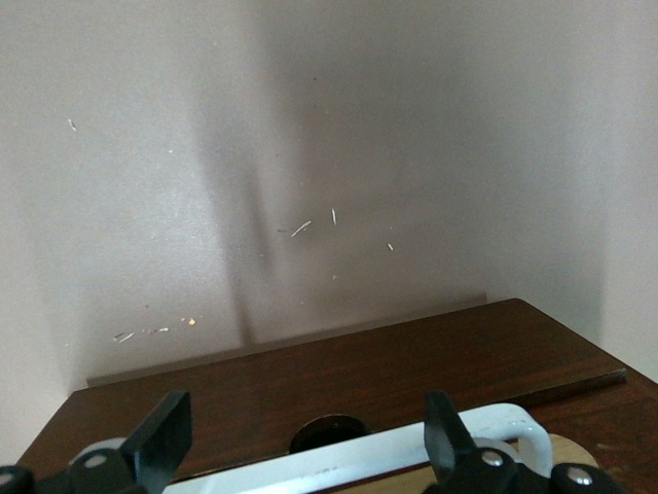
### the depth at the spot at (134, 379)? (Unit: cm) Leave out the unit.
27.2

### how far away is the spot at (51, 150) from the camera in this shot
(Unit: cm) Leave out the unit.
23.6

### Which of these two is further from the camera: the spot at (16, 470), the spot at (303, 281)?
spot at (303, 281)

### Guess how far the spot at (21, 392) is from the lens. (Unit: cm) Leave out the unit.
27.1

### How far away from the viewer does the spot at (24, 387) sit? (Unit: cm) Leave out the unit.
27.0

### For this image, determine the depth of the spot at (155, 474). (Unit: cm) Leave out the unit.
12.2

